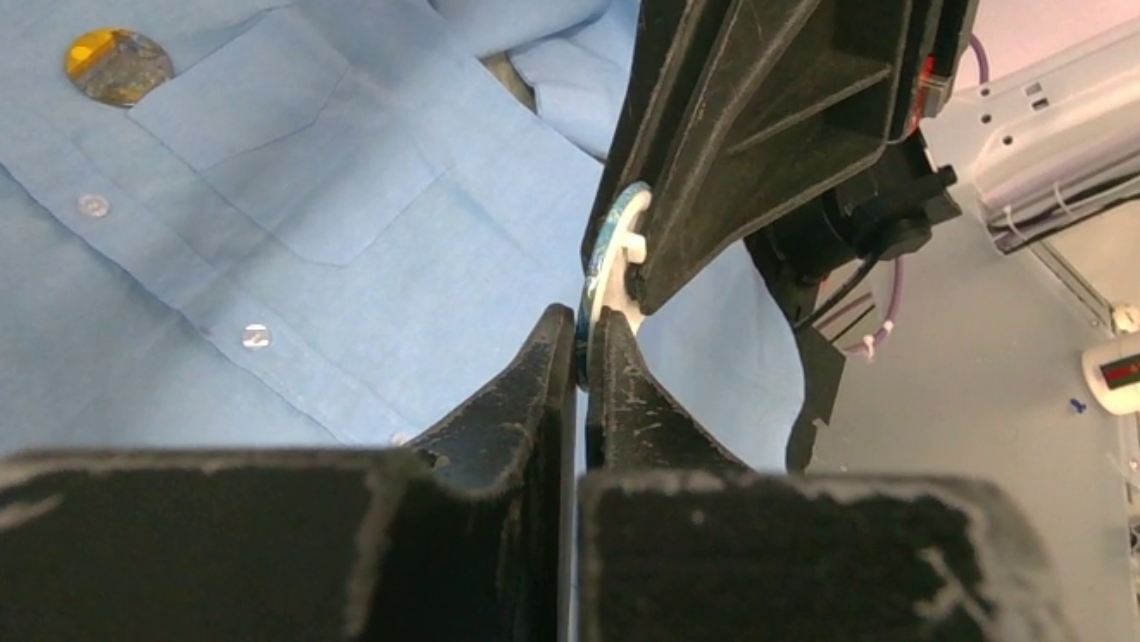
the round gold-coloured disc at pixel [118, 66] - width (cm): 4.3
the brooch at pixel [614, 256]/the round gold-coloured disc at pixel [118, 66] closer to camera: brooch
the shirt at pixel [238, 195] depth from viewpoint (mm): 361
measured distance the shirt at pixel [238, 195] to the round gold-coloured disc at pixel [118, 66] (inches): 3.3
